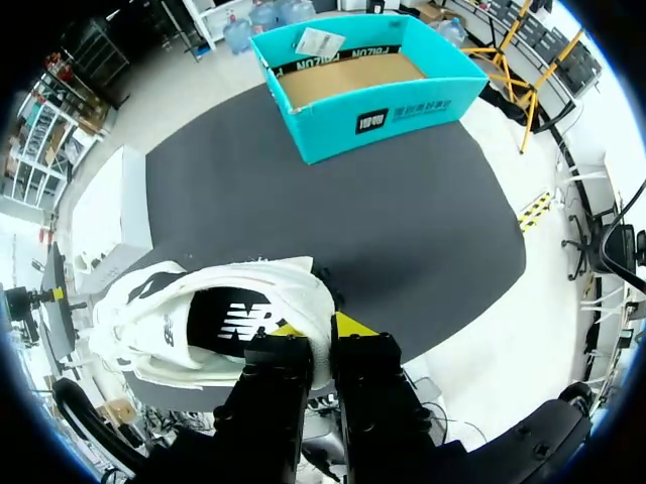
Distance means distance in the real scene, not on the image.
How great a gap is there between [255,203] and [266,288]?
1.010 feet

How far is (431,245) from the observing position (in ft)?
1.162

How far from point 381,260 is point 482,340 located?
51.88 inches

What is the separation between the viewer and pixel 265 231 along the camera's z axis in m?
0.372

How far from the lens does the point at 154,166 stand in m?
0.416

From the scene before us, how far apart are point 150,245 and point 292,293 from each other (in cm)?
47.2

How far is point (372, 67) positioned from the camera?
1.354 feet

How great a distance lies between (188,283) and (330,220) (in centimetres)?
28.7

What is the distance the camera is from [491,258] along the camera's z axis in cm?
34.3

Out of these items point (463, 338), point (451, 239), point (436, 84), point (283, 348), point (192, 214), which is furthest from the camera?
point (463, 338)

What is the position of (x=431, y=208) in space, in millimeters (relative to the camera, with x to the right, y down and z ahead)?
(200, -56, 364)

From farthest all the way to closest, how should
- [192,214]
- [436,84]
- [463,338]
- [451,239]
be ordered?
1. [463,338]
2. [192,214]
3. [451,239]
4. [436,84]

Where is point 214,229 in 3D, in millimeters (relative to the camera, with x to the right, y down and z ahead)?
(-215, -17, 379)

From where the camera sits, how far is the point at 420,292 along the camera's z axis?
34.4 cm

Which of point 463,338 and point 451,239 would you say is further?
point 463,338

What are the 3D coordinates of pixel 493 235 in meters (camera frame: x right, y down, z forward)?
(0.356, -0.006, 0.349)

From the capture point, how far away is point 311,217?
37.2 cm

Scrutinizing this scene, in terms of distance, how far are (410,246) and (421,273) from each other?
0.053m

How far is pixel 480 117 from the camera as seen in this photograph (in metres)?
1.206

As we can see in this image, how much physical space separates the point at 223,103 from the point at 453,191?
0.584 meters

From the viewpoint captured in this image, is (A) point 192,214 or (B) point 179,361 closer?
(B) point 179,361

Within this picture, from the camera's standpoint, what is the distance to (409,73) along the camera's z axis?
0.405 metres
